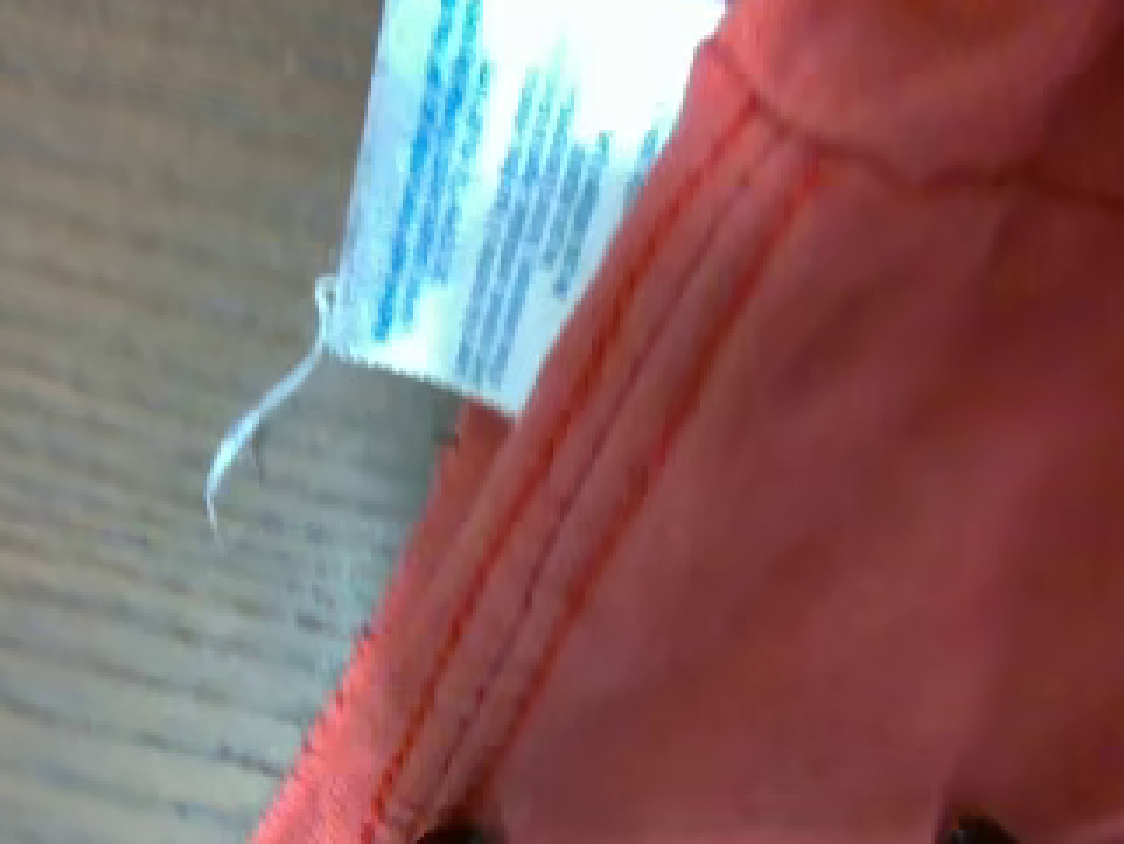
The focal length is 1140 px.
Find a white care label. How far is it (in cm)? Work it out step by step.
Position in the image: (540, 36)
Edge pixels: (366, 121), (625, 207)
Span in pixels = √((625 - 366)² + (207 - 121)²) = 273 px
True span ≈ 2.0 cm
Depth = focal length × true span / span in pixels = 1140 × 2.0 / 273 = 8.4 cm
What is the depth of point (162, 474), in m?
0.09
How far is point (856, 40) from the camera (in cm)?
7.6
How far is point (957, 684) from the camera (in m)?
0.09
